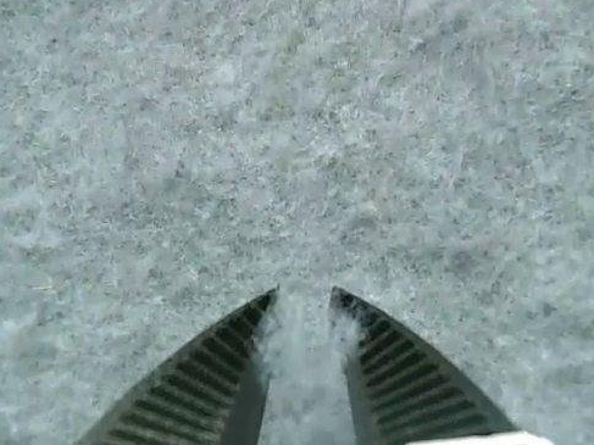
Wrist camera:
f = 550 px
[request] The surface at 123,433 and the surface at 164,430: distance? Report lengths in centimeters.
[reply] 0.6 centimeters
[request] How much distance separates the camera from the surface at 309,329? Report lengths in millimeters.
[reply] 141 millimeters
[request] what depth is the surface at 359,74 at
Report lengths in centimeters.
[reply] 15.2 centimeters
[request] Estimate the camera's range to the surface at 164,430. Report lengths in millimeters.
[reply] 88 millimeters
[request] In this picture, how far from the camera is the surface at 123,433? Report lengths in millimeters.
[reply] 88 millimeters
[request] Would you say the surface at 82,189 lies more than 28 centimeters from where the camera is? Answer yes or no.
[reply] no
